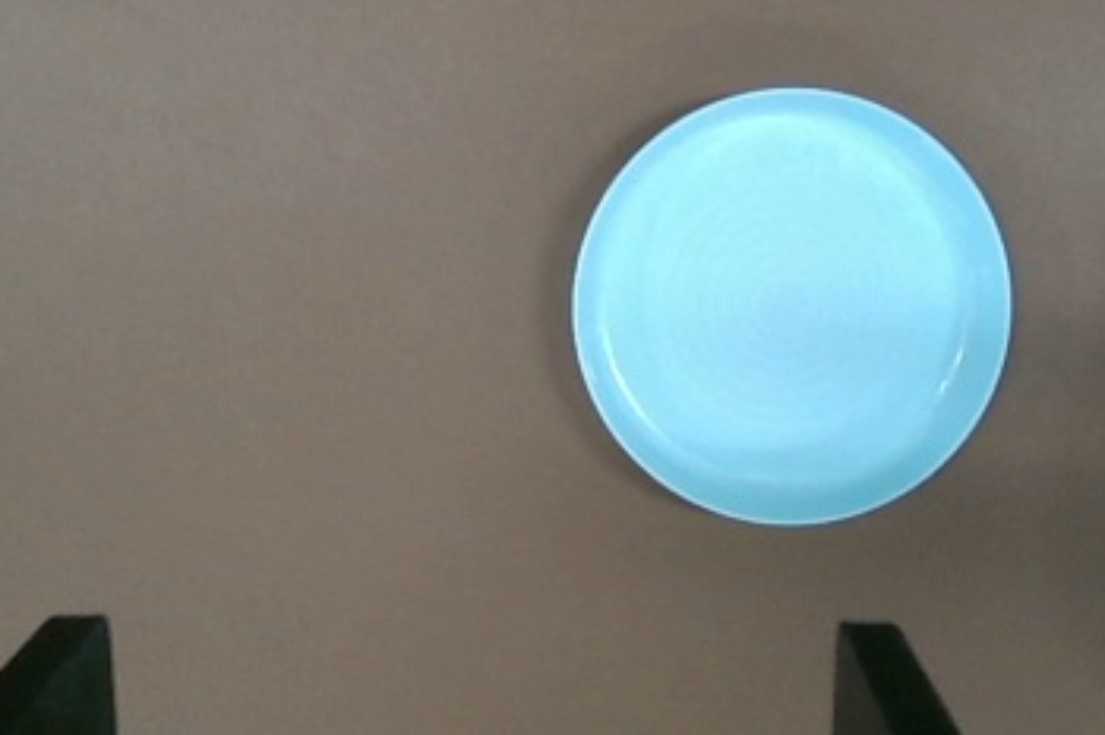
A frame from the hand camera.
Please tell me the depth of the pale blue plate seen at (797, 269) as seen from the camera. 53.2 cm
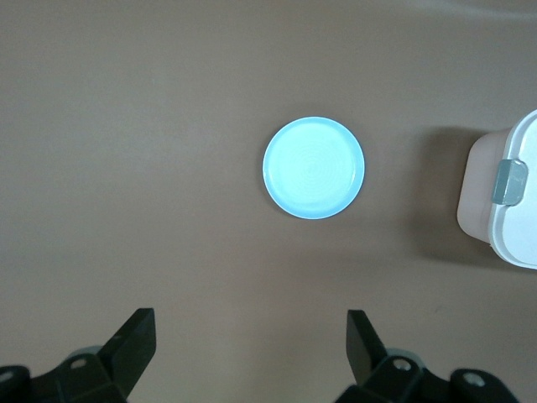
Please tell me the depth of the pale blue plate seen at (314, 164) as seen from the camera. 60.7 cm
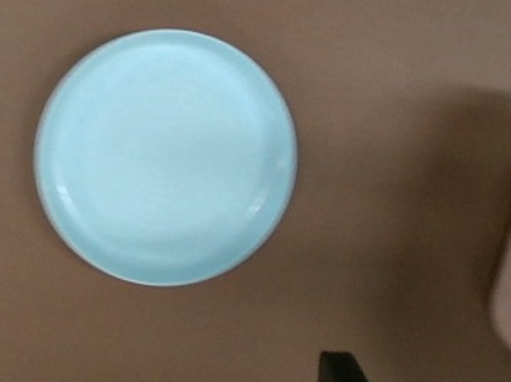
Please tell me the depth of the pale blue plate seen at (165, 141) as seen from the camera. 48.6 cm
